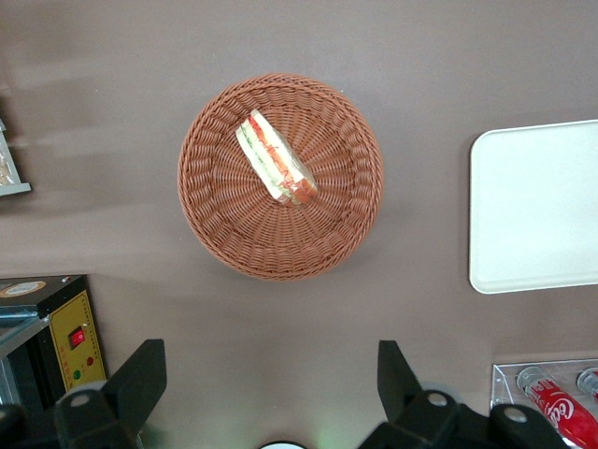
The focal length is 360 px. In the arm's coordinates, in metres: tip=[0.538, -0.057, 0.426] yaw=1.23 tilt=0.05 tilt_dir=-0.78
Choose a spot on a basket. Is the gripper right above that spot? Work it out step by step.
Basket: pixel (268, 240)
Where the gripper would land: (297, 207)
Error right in the picture ≈ -0.048 m
Error up in the picture ≈ -0.054 m
Picture right, in the arm's axes = (cos(yaw), sin(yaw)) = (cos(1.23), sin(1.23)) = (0.334, 0.942)
Picture up, in the arm's axes = (-sin(yaw), cos(yaw)) = (-0.942, 0.334)
Move = error right * picture right + error up * picture up = -0.048 * (0.334, 0.942) + (-0.054) * (-0.942, 0.334) = (0.035, -0.063) m
New position = tip + move = (0.538, -0.057) + (0.035, -0.063) = (0.573, -0.120) m
Distance to move = sqrt(0.035^2 + (-0.063)^2) = 0.072 m
Lined up (within 0.02 m)? 0.072 >= 0.02, so no
